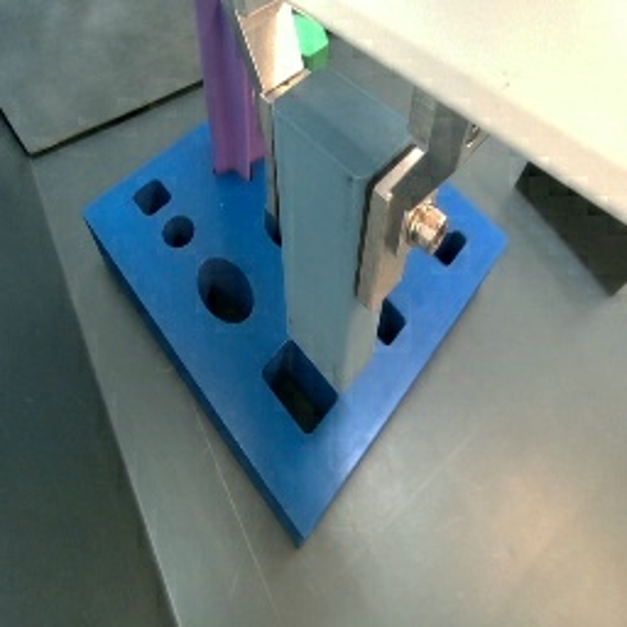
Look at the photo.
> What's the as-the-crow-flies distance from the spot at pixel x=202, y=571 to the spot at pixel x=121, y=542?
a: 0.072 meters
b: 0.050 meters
b
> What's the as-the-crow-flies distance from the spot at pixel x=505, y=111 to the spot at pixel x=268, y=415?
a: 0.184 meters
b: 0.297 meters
a
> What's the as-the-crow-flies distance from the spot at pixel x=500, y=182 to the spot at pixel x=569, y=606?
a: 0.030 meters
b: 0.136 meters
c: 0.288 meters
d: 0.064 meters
c
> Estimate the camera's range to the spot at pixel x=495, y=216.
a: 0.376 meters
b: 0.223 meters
a
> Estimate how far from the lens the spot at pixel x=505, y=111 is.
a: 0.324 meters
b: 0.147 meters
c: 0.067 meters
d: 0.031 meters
c
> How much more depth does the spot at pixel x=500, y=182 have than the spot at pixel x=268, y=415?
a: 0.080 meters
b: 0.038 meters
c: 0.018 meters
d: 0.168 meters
d
